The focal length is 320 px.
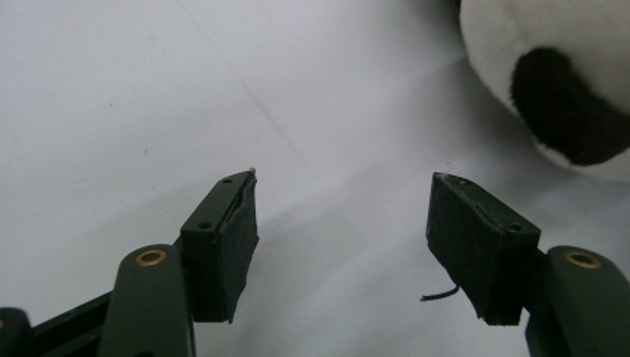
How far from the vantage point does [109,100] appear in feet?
0.455

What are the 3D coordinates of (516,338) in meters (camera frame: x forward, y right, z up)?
(0.124, 0.078, -0.062)

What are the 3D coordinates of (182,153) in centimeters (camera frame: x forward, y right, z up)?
(13.5, -5.6, 1.0)

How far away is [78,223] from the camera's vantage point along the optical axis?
11.4 centimetres

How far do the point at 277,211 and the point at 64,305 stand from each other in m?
0.077

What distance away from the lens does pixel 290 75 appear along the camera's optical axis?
0.164m

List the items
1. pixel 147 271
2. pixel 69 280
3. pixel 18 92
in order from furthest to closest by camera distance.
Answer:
1. pixel 18 92
2. pixel 69 280
3. pixel 147 271

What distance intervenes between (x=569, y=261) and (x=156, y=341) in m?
0.076

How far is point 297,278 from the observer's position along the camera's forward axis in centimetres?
11.9

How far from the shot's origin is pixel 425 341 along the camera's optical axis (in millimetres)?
118

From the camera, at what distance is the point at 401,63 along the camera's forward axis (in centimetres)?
18.2

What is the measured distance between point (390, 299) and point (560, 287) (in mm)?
72

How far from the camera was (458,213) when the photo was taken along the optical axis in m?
0.086

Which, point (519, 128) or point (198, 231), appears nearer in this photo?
point (198, 231)

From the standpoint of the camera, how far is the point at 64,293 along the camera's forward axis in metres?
0.104

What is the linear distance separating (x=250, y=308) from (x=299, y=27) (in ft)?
0.485

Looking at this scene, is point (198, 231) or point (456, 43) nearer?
point (198, 231)
